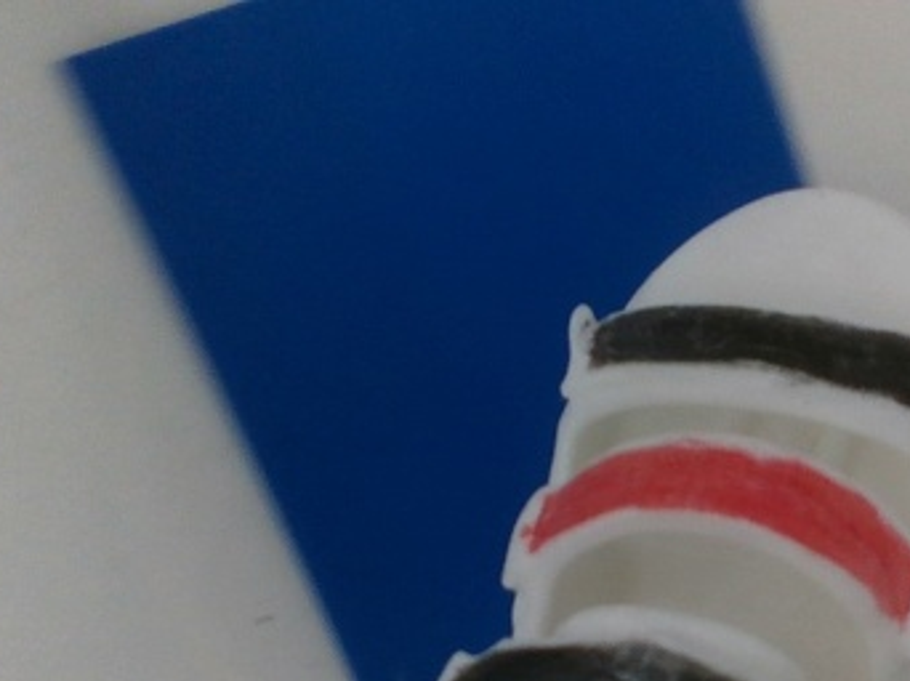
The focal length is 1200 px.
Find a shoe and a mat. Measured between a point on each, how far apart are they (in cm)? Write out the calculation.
Shoe: pixel (772, 506), depth ≈ 11.1 cm
Mat: pixel (413, 320), depth ≈ 18.0 cm
Gap in the image plane ≈ 5.0 cm
Depth gap = 18.0 - 11.1 = 6.9 cm
Straight-line distance = sqrt(gap in the image plane^2 + depth gap^2) = sqrt(5.0^2 + 6.9^2) = 8.5 cm
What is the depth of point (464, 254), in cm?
18.1
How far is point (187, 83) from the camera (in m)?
0.168
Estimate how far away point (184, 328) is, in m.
0.172
